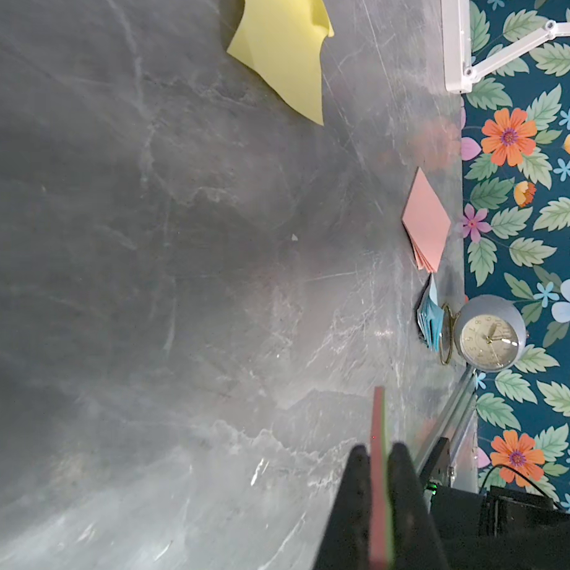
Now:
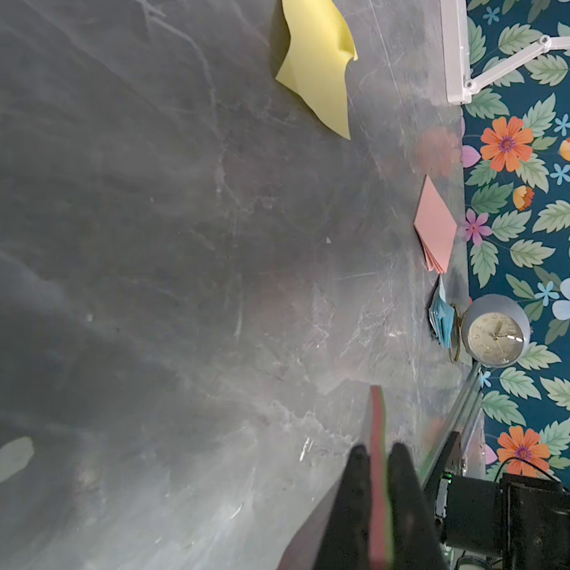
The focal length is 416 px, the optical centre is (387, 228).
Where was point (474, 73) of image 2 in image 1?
[475, 60]
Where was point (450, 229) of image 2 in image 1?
[444, 225]
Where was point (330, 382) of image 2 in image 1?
[292, 395]
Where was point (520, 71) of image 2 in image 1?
[525, 59]
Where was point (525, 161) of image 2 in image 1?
[527, 155]
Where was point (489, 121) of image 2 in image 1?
[491, 112]
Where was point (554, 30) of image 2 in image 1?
[561, 17]
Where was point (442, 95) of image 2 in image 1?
[440, 82]
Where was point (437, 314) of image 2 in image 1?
[426, 316]
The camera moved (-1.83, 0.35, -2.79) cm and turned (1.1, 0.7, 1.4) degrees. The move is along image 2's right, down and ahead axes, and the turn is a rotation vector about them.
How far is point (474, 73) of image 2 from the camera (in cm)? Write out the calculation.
Same point in image 1: (475, 60)
Lens distortion: small, but non-square pixels can throw off triangulation
Depth by eye ≈ 73.0 cm
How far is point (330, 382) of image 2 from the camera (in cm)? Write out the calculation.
Same point in image 1: (292, 395)
Lens distortion: small, but non-square pixels can throw off triangulation
Depth by eye ≈ 25.7 cm
